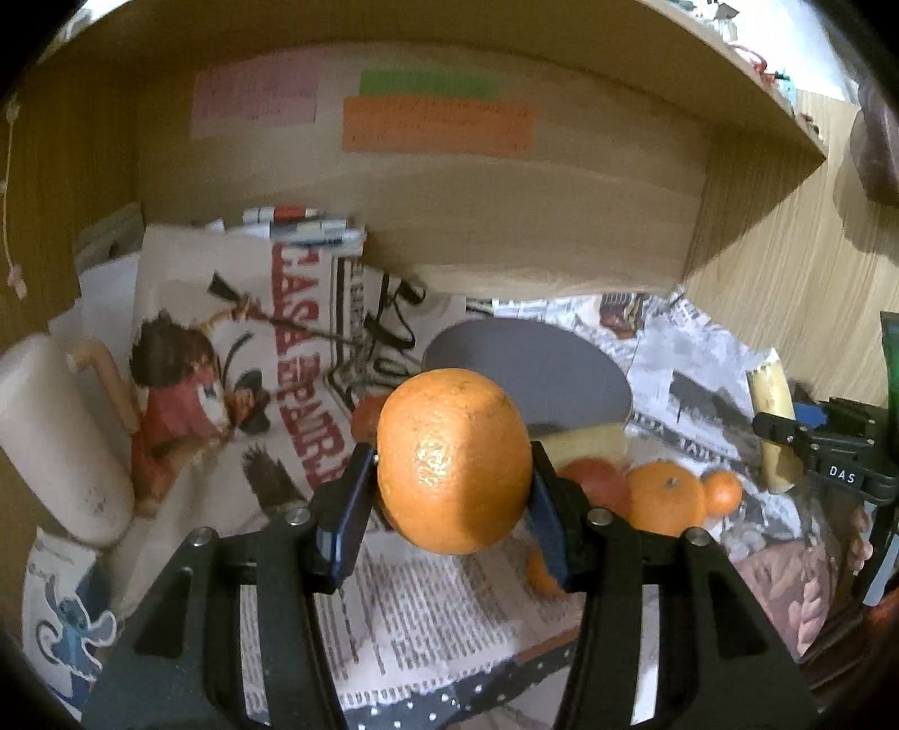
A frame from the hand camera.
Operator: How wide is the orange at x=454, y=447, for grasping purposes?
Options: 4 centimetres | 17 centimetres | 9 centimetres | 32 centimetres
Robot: 4 centimetres
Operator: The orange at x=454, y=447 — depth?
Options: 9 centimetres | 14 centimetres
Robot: 9 centimetres
